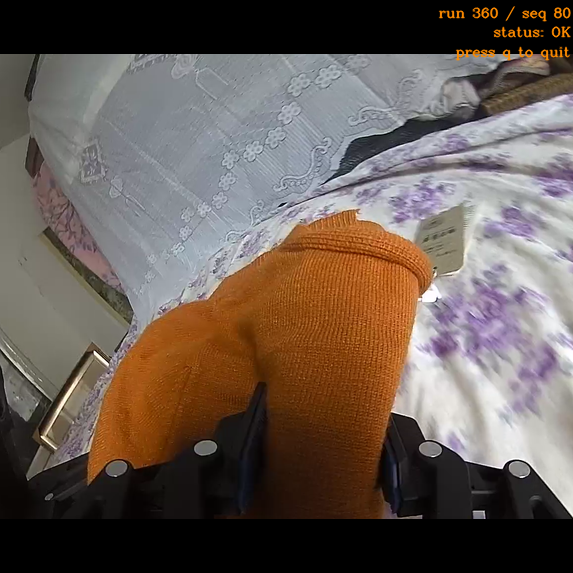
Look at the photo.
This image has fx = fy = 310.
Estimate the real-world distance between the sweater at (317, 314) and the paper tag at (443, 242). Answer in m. Approximately 0.164 metres.
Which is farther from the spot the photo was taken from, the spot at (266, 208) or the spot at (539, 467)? I'd go with the spot at (266, 208).
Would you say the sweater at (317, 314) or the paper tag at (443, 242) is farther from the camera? The paper tag is the farther one.
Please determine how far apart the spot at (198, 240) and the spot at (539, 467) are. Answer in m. I'd say 0.853 metres.
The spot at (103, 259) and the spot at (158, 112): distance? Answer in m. Close to 1.048 metres.
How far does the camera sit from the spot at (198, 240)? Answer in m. Roughly 0.825 metres from the viewpoint.
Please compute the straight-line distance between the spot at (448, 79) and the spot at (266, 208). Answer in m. Best guess: 0.487 metres.
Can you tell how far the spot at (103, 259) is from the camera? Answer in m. Looks like 1.393 metres.
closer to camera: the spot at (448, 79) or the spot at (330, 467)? Looks like the spot at (330, 467).
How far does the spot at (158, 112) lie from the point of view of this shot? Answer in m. I'd estimate 0.611 metres.
